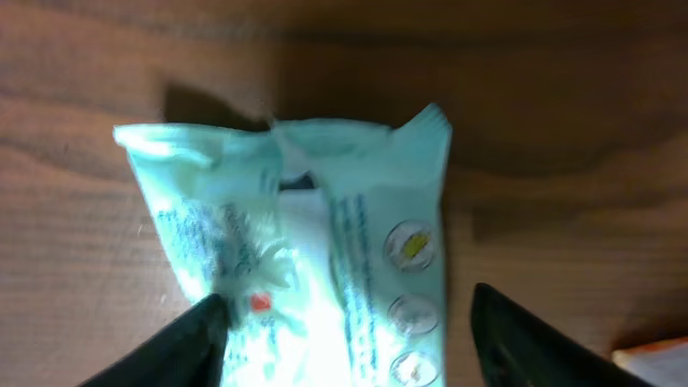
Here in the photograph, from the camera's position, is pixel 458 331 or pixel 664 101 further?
pixel 458 331

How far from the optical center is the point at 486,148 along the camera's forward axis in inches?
4.10

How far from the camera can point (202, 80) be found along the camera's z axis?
0.319ft

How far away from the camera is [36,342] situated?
128mm

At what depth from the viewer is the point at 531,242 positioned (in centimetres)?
11.5

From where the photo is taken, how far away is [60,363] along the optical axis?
13.2 centimetres

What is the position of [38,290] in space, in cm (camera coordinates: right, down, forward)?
(-10.6, 3.5, 12.1)

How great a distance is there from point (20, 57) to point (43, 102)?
1.2 cm

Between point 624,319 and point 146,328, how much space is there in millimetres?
175

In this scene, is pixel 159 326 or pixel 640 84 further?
pixel 159 326

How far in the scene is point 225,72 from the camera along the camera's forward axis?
0.317ft

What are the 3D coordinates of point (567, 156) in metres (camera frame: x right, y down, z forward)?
(0.069, -0.011, 0.105)

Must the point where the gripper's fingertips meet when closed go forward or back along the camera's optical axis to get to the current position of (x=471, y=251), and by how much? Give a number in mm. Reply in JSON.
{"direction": "forward", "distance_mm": 21}

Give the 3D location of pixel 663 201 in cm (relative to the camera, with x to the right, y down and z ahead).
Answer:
(10.3, 0.3, 11.0)

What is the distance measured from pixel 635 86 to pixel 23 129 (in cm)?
17.8

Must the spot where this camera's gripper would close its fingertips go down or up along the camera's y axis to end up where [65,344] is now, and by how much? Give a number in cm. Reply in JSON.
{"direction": "down", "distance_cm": 2.2}

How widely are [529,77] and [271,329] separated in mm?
100

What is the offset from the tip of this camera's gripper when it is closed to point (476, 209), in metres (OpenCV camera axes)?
(0.043, -0.029, 0.016)

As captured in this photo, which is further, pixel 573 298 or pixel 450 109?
pixel 573 298

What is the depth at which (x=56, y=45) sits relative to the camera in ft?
0.308

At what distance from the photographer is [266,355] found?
97mm

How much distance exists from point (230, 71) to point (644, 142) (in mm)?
123

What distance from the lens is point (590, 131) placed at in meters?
0.103

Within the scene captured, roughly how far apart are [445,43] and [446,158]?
0.105 feet

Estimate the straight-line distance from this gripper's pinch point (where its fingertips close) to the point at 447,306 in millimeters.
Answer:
48
